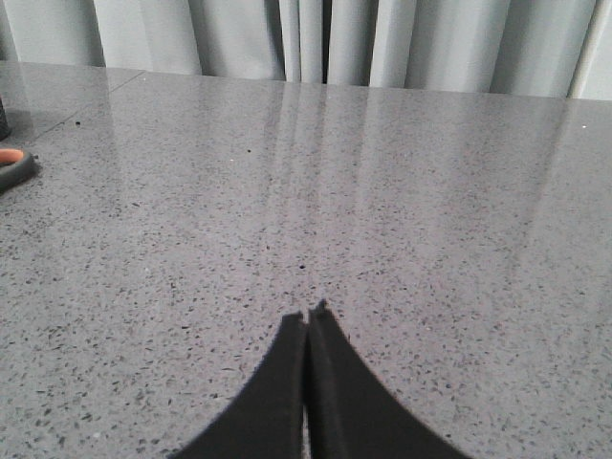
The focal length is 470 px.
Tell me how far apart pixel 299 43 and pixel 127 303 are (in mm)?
500

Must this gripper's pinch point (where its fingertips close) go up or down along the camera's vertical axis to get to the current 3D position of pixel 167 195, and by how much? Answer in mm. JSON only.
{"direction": "up", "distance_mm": 48}

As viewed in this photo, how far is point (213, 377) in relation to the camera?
18.8cm

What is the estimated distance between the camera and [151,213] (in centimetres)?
29.9

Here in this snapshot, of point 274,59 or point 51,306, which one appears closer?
point 51,306

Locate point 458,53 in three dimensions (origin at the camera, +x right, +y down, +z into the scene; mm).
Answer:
(197, -221, 625)

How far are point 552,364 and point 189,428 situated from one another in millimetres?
151

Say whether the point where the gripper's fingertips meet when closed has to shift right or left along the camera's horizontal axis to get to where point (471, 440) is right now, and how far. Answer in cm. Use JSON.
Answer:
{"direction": "right", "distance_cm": 5.8}

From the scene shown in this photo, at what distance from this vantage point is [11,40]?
651 millimetres

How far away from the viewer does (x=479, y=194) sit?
0.345 metres

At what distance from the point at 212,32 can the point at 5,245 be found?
0.476 metres

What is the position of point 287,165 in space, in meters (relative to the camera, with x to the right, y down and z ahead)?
(-0.018, -0.043, 0.377)

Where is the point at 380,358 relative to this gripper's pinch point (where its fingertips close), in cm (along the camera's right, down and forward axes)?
(2.9, 2.7, 8.4)

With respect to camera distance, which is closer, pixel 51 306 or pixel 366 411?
pixel 366 411

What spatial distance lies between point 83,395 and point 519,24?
0.642 meters

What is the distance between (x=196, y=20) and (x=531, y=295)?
563 millimetres

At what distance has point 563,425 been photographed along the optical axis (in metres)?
0.177

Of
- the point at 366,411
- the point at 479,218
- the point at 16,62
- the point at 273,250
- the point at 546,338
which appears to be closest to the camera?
the point at 366,411

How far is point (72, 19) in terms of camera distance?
24.69 inches

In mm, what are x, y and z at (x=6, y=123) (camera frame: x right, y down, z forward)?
(-260, -82, 405)

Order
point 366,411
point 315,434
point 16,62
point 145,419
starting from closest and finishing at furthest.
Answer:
1. point 366,411
2. point 315,434
3. point 145,419
4. point 16,62

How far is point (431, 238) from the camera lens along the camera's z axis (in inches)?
11.34

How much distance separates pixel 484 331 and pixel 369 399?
162 mm

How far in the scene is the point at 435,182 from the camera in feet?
1.189

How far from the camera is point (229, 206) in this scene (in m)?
0.313

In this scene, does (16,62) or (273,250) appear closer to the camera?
(273,250)

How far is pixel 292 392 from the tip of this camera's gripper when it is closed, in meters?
0.039
